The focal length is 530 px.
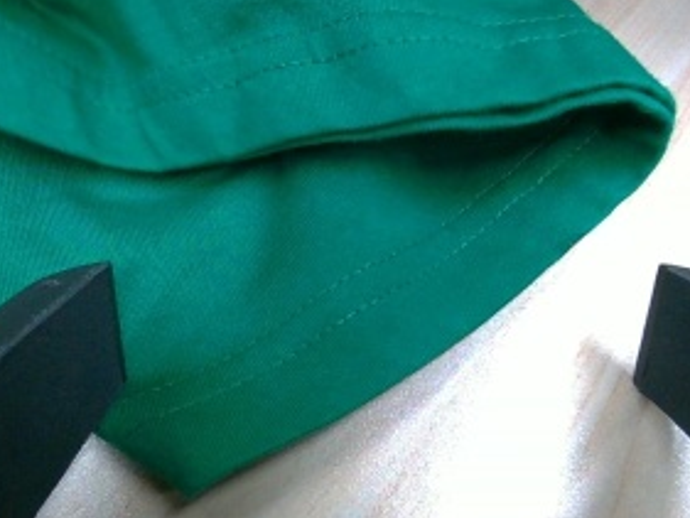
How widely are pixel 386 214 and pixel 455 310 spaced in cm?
2.3

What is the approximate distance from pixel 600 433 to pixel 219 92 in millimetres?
93

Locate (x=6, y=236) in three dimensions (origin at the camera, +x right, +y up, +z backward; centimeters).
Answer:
(-6.2, 0.4, -9.5)

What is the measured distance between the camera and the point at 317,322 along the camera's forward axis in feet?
0.320

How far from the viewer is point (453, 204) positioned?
108 mm

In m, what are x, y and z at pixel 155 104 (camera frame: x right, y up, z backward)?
(-0.037, 0.030, -0.102)

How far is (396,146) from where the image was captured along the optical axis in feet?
0.338

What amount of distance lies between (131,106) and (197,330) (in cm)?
4.6

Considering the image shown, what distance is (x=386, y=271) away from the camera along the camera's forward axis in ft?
0.338

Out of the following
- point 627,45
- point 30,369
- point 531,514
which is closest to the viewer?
point 30,369

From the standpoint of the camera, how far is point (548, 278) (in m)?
0.108

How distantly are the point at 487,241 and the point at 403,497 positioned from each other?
0.052 metres

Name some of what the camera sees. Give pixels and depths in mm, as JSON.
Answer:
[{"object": "cloth", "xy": [239, 197], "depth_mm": 108}]

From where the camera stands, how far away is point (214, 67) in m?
0.103

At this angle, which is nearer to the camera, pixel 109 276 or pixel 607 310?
pixel 109 276

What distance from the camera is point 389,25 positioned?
9.8cm

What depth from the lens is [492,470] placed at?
9.2 centimetres

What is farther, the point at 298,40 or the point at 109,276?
the point at 298,40
